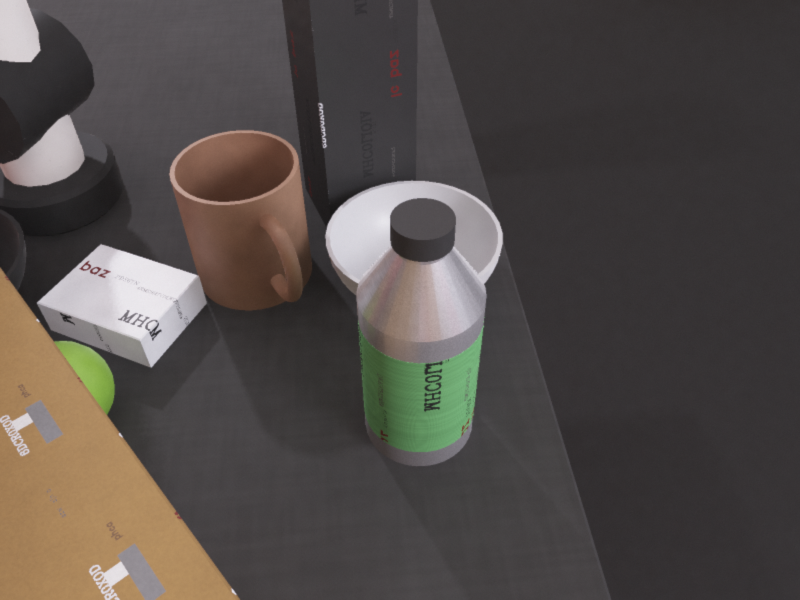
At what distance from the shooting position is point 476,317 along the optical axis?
0.344 m

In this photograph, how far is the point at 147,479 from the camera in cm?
16.4

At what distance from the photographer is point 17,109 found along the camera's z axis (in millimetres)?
479

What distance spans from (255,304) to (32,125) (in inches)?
7.78

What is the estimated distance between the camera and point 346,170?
0.513 meters

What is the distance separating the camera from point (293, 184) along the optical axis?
1.501 feet

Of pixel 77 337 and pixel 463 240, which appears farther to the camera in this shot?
pixel 463 240

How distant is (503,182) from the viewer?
1647 millimetres

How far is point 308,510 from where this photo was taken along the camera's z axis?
0.395 metres

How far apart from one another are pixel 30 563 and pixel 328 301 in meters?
0.361

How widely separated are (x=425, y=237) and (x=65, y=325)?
286 mm

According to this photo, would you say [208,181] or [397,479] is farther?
[208,181]

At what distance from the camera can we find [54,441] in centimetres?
17.1

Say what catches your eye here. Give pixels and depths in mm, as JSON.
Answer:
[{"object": "box", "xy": [124, 304], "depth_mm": 467}, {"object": "bottle", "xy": [420, 338], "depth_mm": 335}]

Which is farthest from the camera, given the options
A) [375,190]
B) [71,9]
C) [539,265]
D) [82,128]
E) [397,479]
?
[539,265]

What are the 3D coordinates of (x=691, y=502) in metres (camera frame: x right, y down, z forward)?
(0.441, 0.306, 1.083)

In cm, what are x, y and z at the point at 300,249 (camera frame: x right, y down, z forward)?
(-6.9, -3.5, 49.4)

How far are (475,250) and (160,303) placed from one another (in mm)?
219
